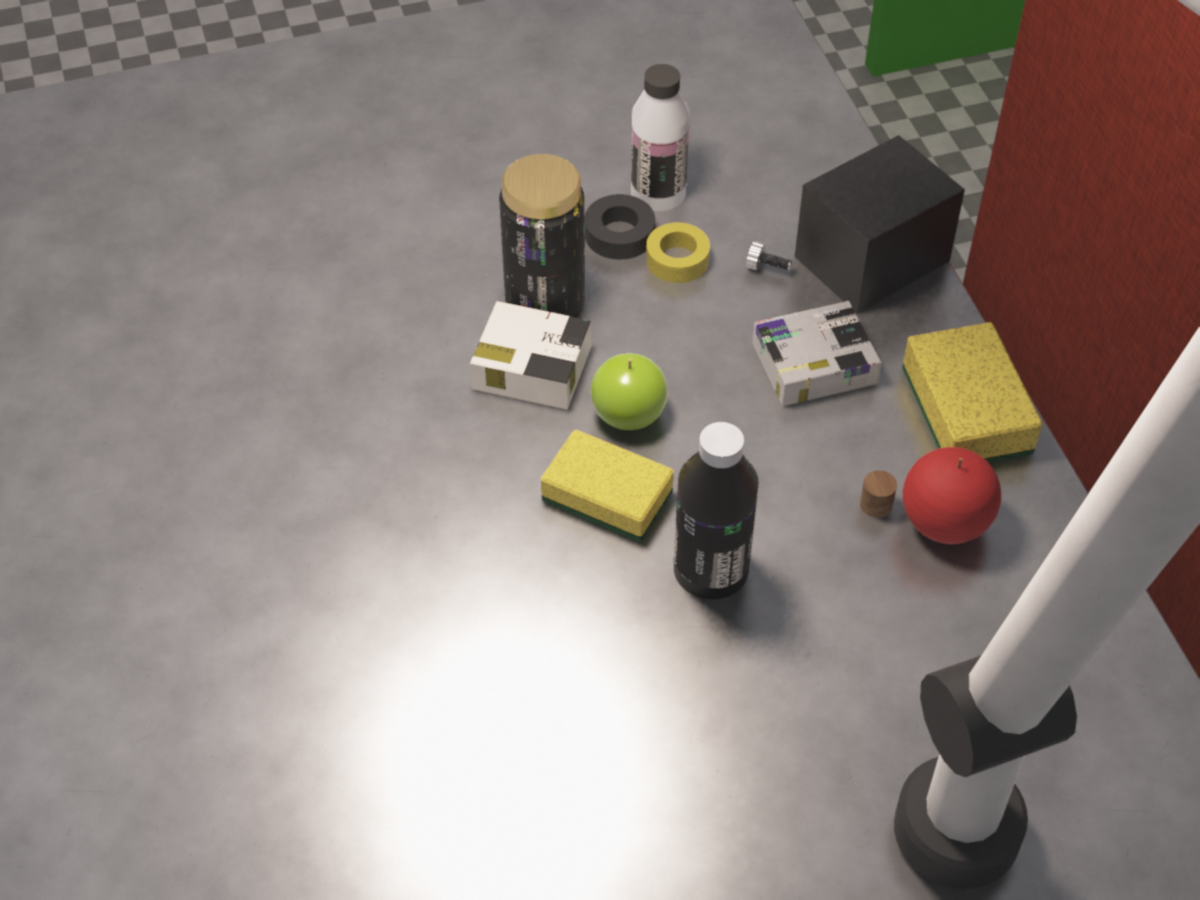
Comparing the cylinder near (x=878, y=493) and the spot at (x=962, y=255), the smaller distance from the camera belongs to the cylinder near (x=878, y=493).
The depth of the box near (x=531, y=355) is 1.47 metres.
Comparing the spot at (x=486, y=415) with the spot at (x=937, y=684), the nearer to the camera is the spot at (x=937, y=684).
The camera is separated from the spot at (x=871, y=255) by 1.49 metres.
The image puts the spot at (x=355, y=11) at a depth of 3.29 metres.
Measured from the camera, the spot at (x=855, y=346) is 1.48 metres away.
